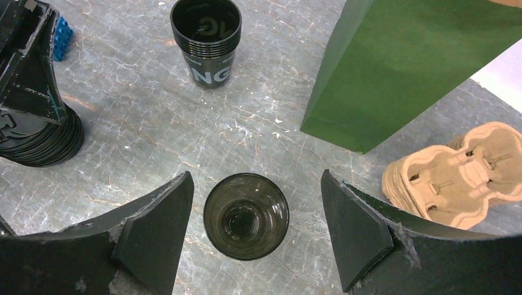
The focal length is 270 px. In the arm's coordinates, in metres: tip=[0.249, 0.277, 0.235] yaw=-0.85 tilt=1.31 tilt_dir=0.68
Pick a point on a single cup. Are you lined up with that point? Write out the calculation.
Single cup: pixel (245, 215)
Where the gripper would land if lowered vertically: (236, 228)
Offset right in the picture ≈ 0.012 m
Offset up in the picture ≈ 0.018 m
Picture right, in the arm's axes = (cos(yaw), sin(yaw)) = (cos(-0.85), sin(-0.85)) = (0.660, -0.751)
Picture up, in the arm's axes = (-sin(yaw), cos(yaw)) = (0.751, 0.660)
Move = offset right × picture right + offset up × picture up = 0.012 × (0.660, -0.751) + 0.018 × (0.751, 0.660) = (0.021, 0.003) m
New position = tip + move = (0.249, 0.277) + (0.021, 0.003) = (0.270, 0.280) m
Length of the move = √(0.021² + 0.003²) = 0.021 m
Lined up (within 0.02 m)? 0.021 ≥ 0.02, so no
